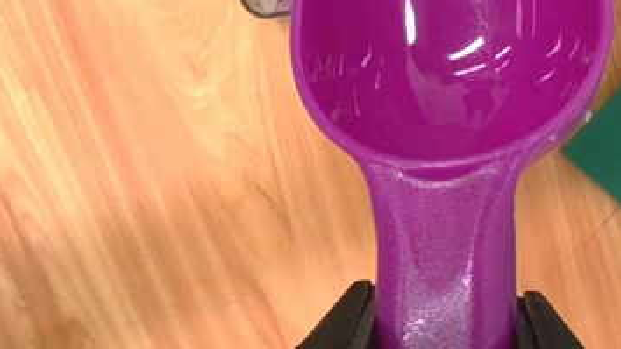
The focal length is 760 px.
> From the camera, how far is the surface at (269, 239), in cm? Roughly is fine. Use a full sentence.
The estimated depth of the surface at (269, 239) from the camera is 38 centimeters.
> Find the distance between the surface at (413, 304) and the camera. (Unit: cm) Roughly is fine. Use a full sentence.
Measured from the camera, the surface at (413, 304) is 11 centimeters away.
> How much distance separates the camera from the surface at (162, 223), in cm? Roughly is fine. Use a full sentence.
The surface at (162, 223) appears at a camera distance of 38 centimeters.
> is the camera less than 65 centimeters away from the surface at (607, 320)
yep
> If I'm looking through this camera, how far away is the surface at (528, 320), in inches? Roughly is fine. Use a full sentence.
The camera sees the surface at (528, 320) at a depth of 5 inches.
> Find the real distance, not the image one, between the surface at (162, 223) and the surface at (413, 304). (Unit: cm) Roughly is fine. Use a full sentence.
The vector from the surface at (162, 223) to the surface at (413, 304) has a length of 28 centimeters.
